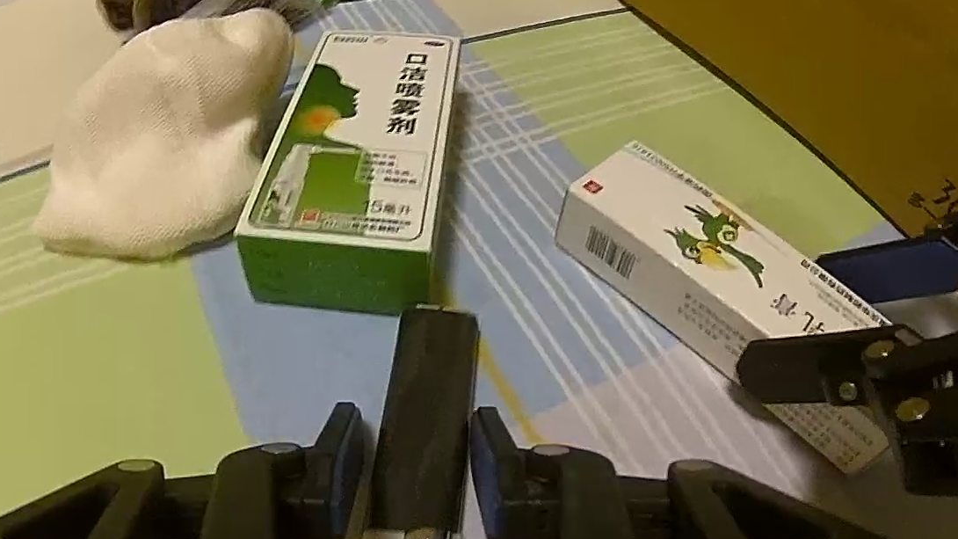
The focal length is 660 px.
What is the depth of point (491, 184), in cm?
23.6
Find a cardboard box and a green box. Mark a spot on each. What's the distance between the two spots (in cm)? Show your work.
Cardboard box: at (938, 42), depth ~ 17.4 cm
Green box: at (342, 214), depth ~ 18.3 cm
Difference across the image ~ 22.1 cm
Depth difference = 18.3 - 17.4 = 0.9 cm
Total distance = sqrt(difference across the image**2 + depth difference**2) = sqrt(22.1**2 + 0.9**2) = 22.1 cm
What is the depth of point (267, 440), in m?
0.170
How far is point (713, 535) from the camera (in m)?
0.072
